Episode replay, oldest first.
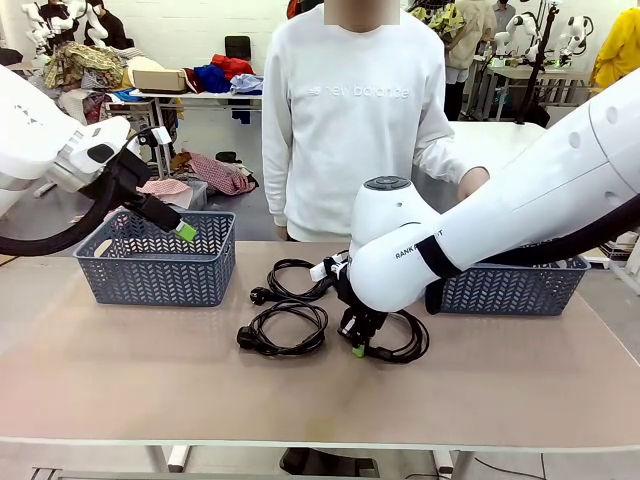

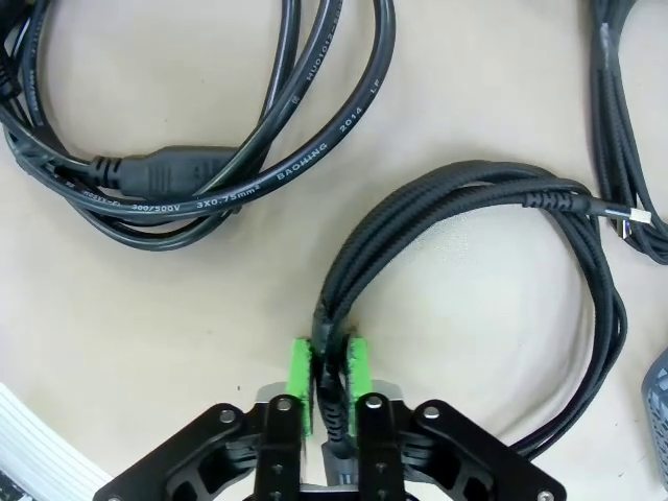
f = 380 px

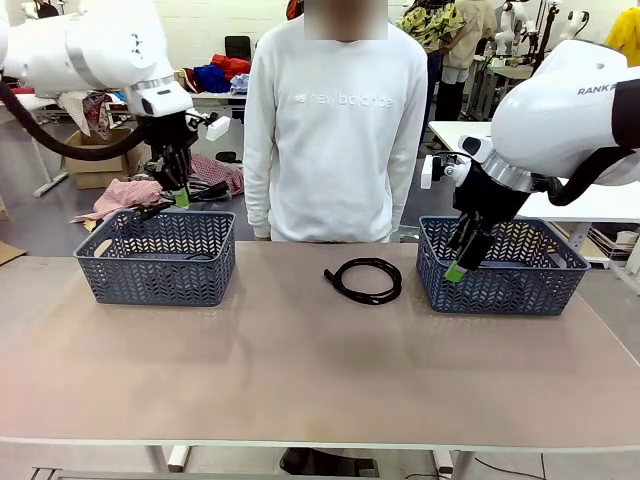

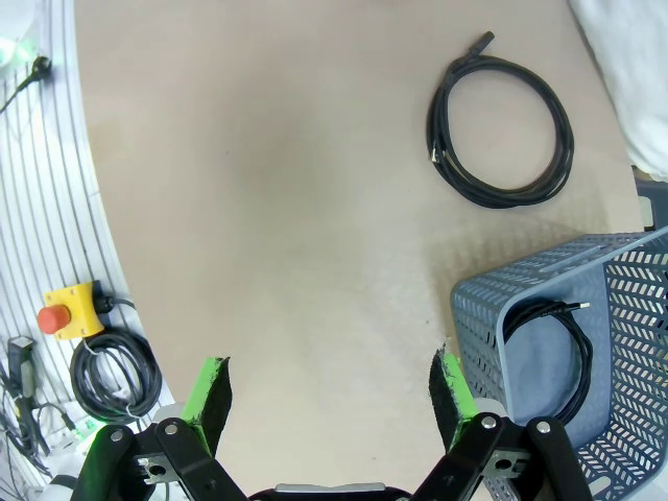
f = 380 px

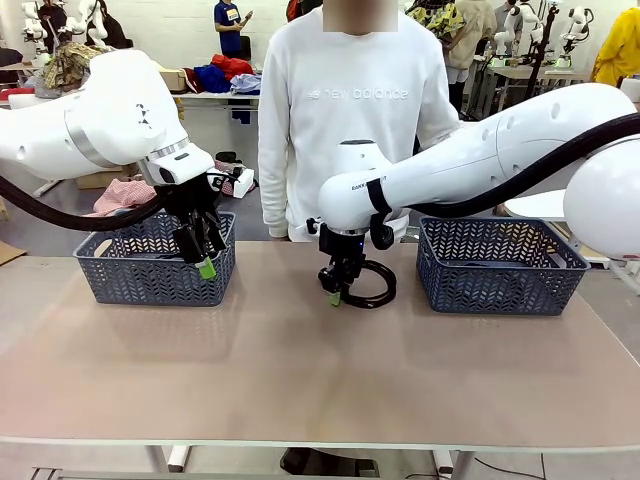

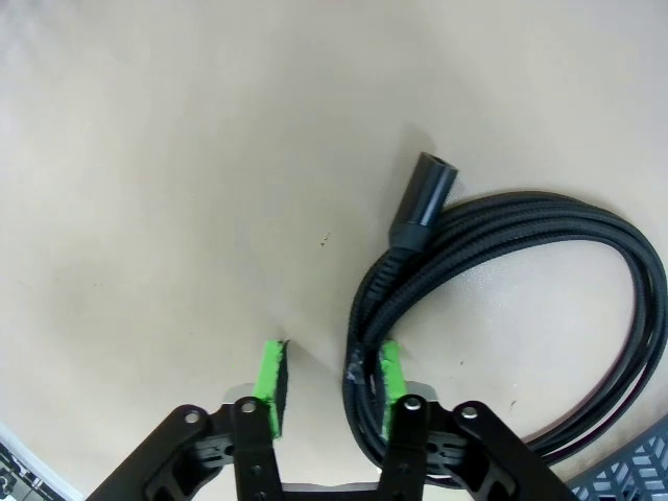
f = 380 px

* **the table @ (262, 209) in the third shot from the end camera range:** 345 millimeters.
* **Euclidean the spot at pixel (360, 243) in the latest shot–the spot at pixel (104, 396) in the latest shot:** 183 millimeters.
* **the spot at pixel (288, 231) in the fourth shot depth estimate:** 348 millimeters.
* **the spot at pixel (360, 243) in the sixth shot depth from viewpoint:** 141 millimeters.
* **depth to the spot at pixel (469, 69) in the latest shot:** 113 millimeters.
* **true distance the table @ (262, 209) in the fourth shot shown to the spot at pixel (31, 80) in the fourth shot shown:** 499 millimeters.
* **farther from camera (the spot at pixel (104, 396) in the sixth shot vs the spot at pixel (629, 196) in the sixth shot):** The spot at pixel (104, 396) in the sixth shot.
